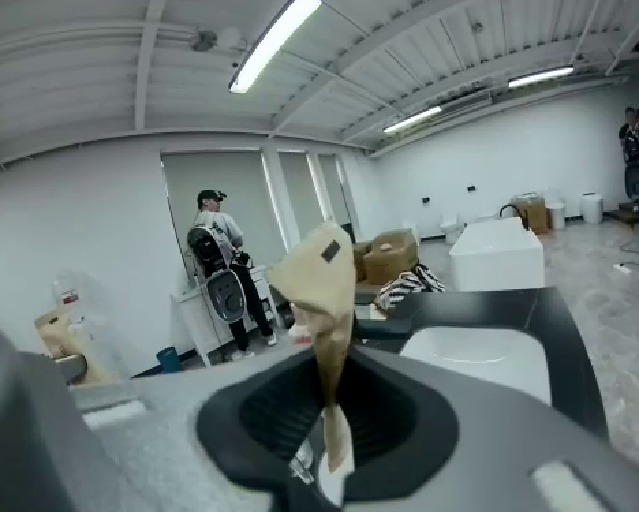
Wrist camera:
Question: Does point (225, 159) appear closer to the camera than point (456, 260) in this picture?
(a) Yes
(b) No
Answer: (b) No

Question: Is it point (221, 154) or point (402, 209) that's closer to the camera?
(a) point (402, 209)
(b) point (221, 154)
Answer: (b) point (221, 154)

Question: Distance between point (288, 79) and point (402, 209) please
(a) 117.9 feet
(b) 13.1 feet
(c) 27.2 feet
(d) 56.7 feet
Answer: (b) 13.1 feet

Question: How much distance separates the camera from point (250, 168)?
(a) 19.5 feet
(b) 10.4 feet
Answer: (b) 10.4 feet

